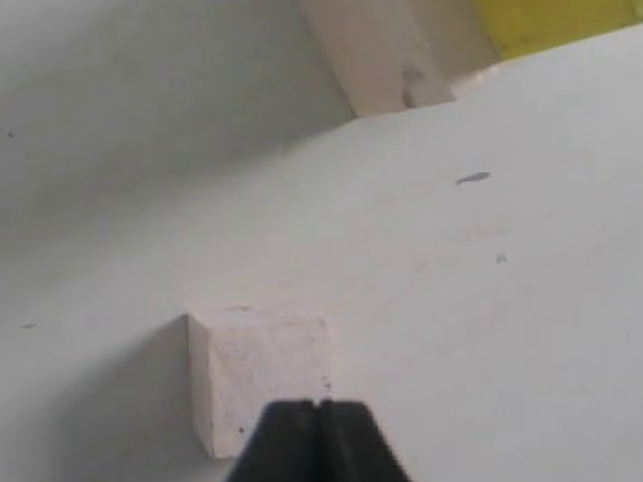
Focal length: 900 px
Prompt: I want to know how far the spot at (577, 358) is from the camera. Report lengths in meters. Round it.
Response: Roughly 0.35m from the viewpoint.

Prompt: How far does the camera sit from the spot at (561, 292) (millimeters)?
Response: It's 346mm away.

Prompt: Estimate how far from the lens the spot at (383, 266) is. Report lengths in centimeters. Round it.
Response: Looks like 32cm.

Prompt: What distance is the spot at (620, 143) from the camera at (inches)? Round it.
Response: The camera is 14in from the spot at (620, 143).

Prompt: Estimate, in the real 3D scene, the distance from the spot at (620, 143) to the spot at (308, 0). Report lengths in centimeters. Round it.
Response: ~14cm

